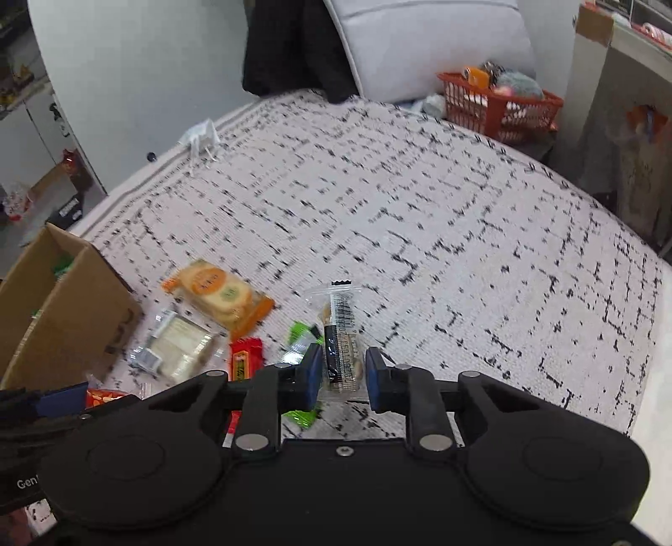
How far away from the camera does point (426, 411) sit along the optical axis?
0.228ft

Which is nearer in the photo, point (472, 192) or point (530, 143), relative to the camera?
point (472, 192)

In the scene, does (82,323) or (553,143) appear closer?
(82,323)

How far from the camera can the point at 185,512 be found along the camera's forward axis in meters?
0.034

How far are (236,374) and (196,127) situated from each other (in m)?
0.418

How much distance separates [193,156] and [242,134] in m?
0.083

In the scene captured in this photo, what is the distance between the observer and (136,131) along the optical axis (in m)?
1.034

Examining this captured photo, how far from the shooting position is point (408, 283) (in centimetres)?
24.7

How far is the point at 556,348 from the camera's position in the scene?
0.646 ft

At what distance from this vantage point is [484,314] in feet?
0.723

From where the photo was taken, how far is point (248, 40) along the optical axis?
1.431ft

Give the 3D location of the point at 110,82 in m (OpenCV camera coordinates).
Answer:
(-0.944, -0.779, 0.803)

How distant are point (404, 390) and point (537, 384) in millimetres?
159

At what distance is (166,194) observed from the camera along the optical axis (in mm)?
369

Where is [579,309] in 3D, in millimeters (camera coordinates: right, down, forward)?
(199, 29, 211)

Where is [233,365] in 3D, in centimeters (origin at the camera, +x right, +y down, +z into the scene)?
(-7.8, 6.3, 20.4)

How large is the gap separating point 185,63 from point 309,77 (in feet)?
3.388

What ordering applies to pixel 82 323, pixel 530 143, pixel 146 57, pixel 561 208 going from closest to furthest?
pixel 82 323 → pixel 561 208 → pixel 530 143 → pixel 146 57

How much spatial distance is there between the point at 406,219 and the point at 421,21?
1.180 feet

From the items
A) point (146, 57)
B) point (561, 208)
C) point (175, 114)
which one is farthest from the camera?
point (175, 114)

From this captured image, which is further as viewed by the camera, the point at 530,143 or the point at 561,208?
the point at 530,143

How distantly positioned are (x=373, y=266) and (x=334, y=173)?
5.32 inches

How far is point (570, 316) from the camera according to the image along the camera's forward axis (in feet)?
0.687
